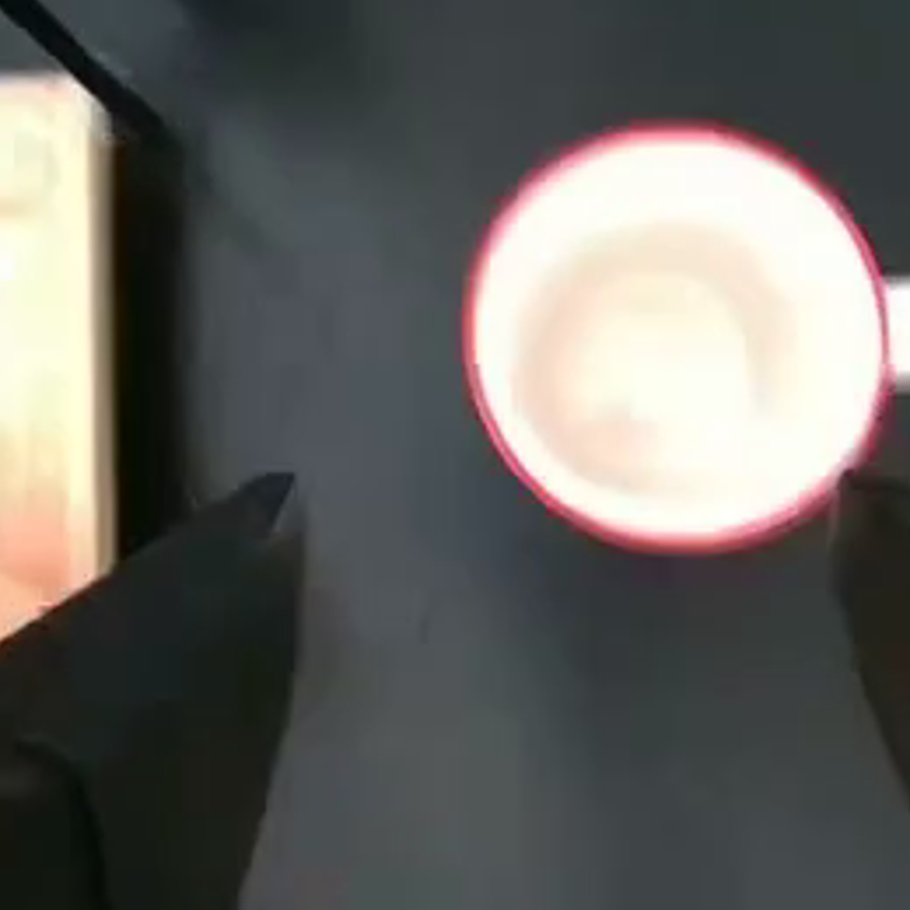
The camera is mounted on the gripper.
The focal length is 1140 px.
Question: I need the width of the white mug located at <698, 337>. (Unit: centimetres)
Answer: About 8.7 centimetres

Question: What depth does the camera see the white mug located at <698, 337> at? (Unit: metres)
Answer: About 0.232 metres

